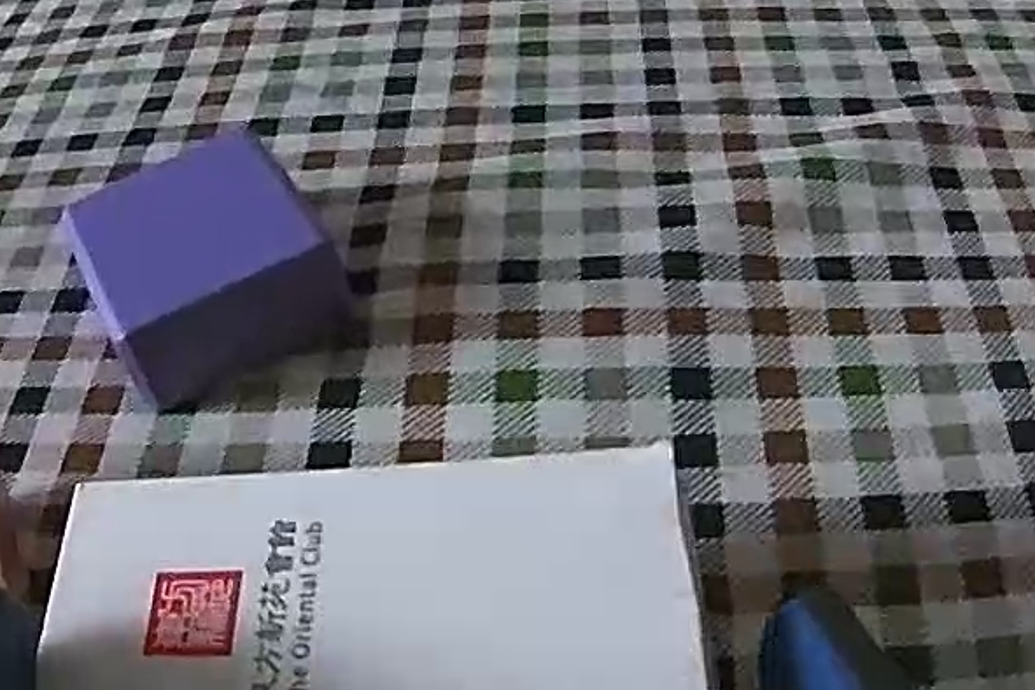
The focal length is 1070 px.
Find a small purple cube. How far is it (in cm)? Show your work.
Pixel: (209, 261)
Edges: (97, 316), (313, 216)
Span in the image = sqrt((313 - 97)^2 + (316 - 216)^2) = 238 px
True span ≈ 3.7 cm
Distance = focal length * true span / span in the image = 1070 * 3.7 / 238 = 16.6 cm
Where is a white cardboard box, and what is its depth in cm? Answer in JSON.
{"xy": [403, 640], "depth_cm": 10.8}
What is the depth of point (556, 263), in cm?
18.0
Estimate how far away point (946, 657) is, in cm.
12.2
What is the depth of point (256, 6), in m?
0.254
